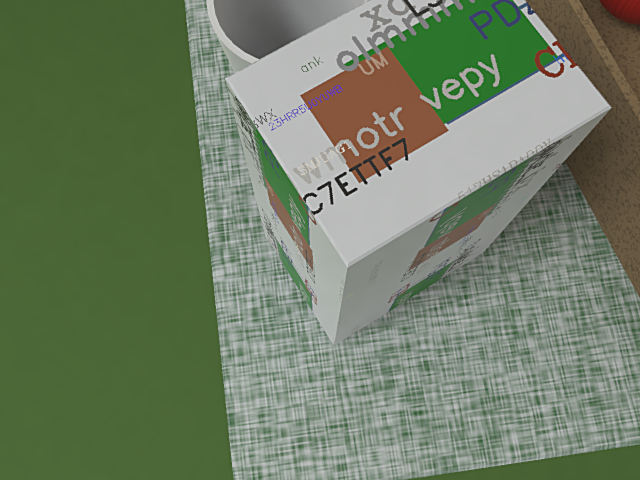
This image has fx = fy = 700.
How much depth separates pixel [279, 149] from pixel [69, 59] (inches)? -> Approximately 48.6 inches.
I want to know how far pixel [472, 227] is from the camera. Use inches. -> Maybe 10.1 inches.
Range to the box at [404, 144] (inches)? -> The camera is 7.8 inches from the box at [404, 144].
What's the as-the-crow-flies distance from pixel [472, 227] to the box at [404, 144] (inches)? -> The distance is about 2.8 inches.
